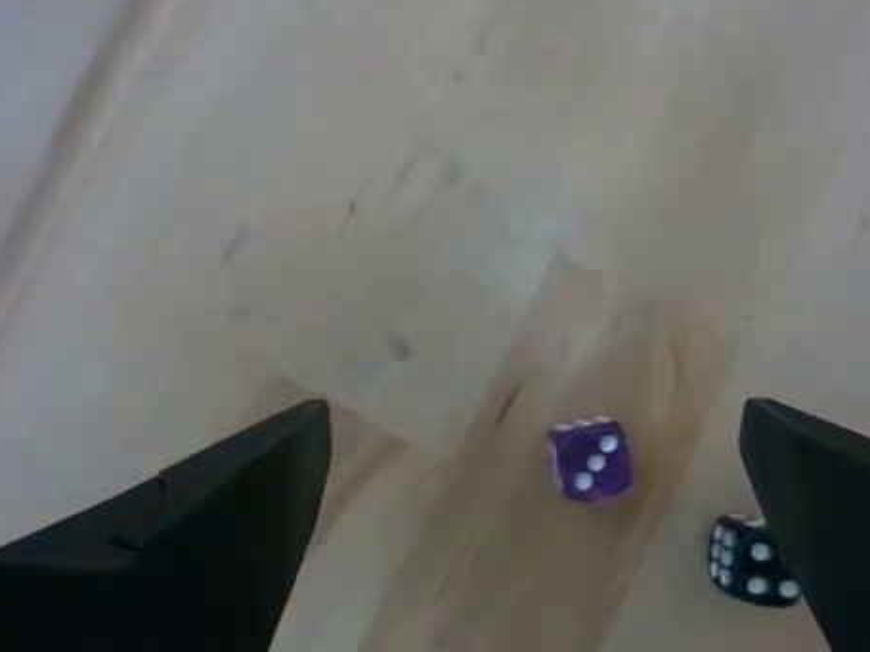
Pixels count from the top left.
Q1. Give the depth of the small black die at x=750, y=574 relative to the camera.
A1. 11.4 cm.

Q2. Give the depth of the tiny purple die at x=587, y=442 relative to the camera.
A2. 11.6 cm.

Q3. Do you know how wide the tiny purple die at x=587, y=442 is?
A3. 1.4 cm.

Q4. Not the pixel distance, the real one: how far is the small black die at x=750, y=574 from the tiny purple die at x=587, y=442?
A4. 3.8 cm.

